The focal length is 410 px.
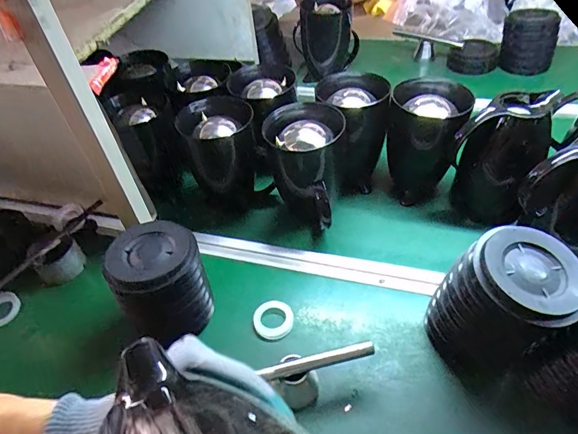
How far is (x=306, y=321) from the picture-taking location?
602 millimetres

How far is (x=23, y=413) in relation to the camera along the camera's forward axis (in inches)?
11.04

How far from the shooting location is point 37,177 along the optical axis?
81.5cm

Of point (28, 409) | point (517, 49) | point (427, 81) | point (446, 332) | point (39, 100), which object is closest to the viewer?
point (28, 409)

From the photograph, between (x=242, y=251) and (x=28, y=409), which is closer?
(x=28, y=409)

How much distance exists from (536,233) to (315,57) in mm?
768

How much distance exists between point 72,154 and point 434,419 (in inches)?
27.43

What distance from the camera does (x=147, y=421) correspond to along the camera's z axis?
0.264 m

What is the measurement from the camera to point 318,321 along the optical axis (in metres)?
0.600

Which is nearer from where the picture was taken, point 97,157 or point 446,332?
point 446,332

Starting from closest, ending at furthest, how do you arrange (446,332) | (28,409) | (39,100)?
(28,409) → (446,332) → (39,100)

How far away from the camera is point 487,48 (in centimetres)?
111.9

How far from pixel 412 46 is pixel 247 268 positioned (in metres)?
0.881

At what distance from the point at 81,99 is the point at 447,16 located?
161.9cm

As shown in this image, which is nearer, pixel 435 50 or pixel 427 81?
pixel 427 81

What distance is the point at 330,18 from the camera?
1042 millimetres

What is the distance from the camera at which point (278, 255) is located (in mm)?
697

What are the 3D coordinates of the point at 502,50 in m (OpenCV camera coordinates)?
(0.557, -0.433, 1.066)

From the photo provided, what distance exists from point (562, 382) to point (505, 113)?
1.223ft

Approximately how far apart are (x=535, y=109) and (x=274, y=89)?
440 mm

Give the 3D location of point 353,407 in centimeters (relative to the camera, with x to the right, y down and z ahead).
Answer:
(8.2, 24.0, 51.7)

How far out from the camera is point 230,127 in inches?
28.18

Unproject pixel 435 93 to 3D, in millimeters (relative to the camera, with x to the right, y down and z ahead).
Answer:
(251, -212, 703)
